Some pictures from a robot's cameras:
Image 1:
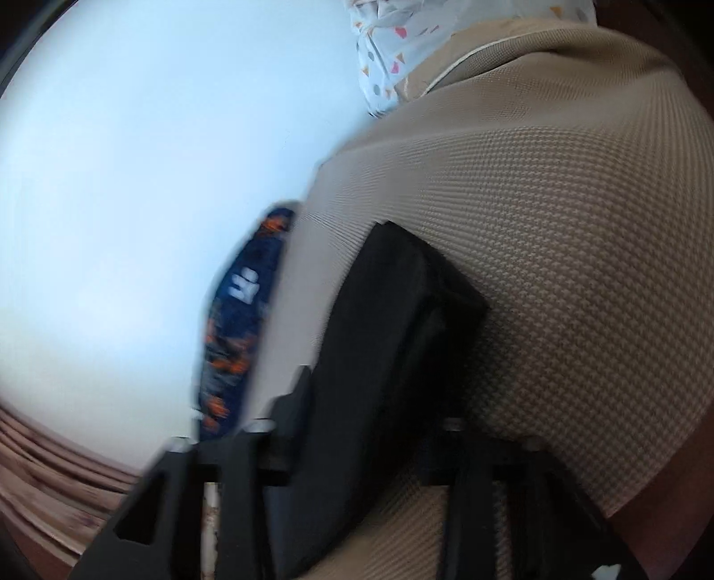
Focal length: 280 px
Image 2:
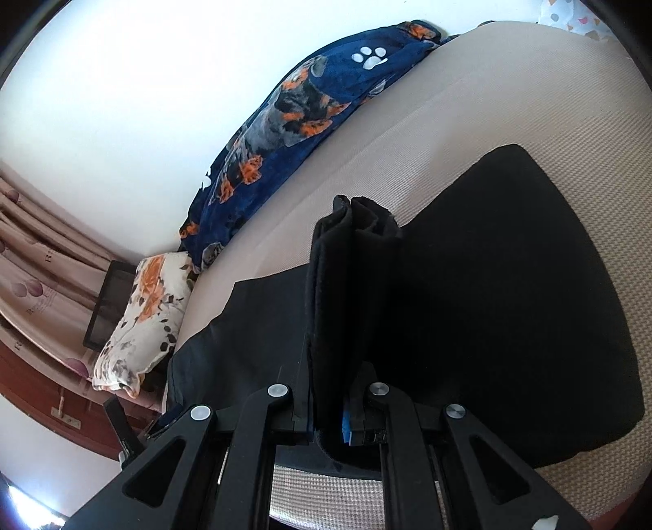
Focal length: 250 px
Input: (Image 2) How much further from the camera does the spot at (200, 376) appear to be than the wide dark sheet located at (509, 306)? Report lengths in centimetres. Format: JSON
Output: {"estimate_cm": 22.9}
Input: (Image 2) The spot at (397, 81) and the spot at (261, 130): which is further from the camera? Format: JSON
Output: {"estimate": "spot at (261, 130)"}
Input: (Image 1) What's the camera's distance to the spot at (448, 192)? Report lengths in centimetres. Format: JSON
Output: {"estimate_cm": 16.0}
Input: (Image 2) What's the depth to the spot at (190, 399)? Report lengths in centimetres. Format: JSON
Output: {"estimate_cm": 33.5}
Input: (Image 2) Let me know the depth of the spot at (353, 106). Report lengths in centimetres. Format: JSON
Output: {"estimate_cm": 40.7}
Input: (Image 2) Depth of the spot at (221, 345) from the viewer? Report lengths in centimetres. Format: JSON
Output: {"estimate_cm": 31.0}
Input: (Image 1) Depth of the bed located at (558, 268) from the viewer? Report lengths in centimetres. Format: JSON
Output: {"estimate_cm": 8.4}
